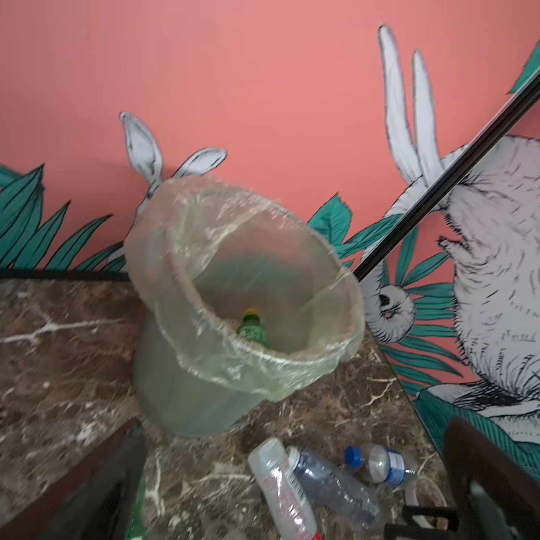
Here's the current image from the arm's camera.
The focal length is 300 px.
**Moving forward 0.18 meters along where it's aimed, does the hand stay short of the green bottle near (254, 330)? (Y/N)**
Y

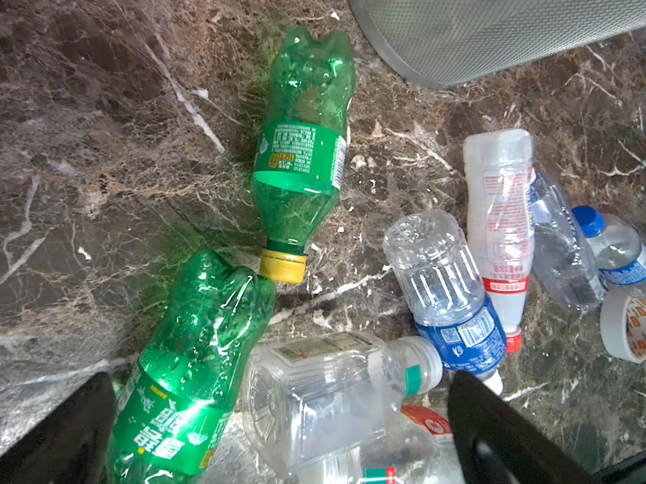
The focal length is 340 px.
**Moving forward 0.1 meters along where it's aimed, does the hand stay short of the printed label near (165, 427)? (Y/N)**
N

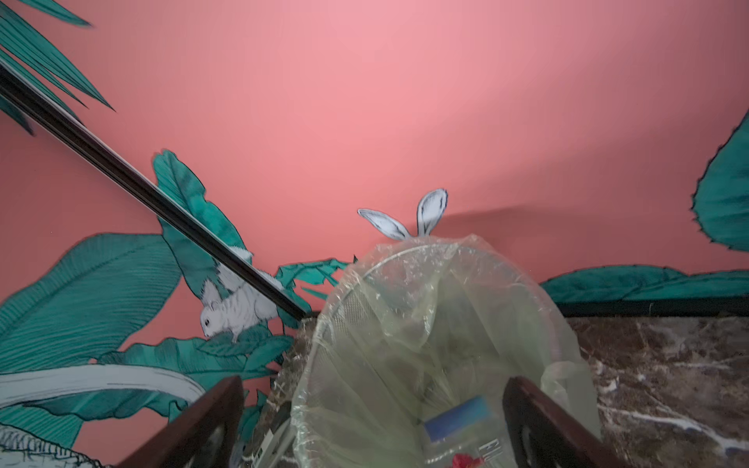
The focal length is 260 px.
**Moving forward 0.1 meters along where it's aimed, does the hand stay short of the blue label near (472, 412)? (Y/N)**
Y

